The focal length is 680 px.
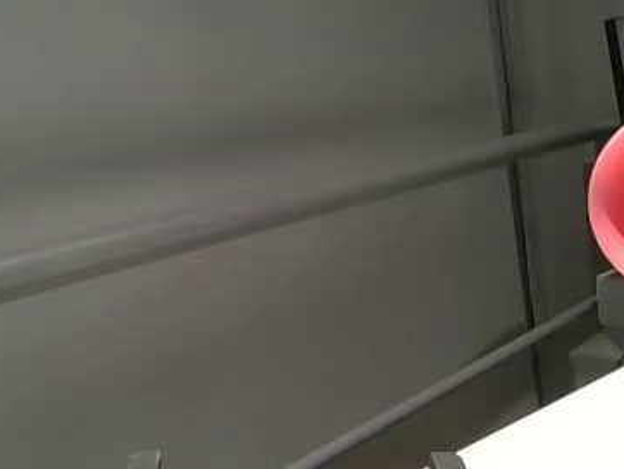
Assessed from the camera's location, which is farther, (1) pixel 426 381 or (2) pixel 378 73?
(1) pixel 426 381

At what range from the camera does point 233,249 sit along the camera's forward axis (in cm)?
104.5

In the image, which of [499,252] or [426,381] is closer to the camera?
[426,381]

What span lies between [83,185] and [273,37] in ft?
1.340

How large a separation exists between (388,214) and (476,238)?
272 mm

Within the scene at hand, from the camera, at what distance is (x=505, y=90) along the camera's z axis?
4.987 feet

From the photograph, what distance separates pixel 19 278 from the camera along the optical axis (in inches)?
24.23

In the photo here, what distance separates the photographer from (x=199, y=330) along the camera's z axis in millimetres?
998

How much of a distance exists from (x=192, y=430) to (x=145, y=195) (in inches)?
14.00

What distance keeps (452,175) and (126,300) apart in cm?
52.4

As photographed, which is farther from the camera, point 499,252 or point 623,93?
point 499,252

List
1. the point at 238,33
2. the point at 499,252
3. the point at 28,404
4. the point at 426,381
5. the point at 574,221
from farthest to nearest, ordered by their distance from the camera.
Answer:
the point at 574,221
the point at 499,252
the point at 426,381
the point at 238,33
the point at 28,404

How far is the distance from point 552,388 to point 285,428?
0.798 metres

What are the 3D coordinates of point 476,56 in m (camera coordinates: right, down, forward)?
(0.337, -0.366, 1.456)

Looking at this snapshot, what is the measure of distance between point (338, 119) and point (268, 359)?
433 mm

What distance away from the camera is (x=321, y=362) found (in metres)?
1.166

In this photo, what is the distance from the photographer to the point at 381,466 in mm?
1257

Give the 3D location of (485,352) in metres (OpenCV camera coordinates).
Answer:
(0.375, 0.258, 1.482)

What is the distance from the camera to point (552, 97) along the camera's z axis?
1.645 meters

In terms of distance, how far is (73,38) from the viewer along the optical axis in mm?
887

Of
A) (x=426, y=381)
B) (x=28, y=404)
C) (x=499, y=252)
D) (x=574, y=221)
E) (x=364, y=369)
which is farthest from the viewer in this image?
(x=574, y=221)

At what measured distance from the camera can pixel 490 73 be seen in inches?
58.57

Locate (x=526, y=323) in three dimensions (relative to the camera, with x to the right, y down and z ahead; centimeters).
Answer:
(49.3, 20.7, 158.7)
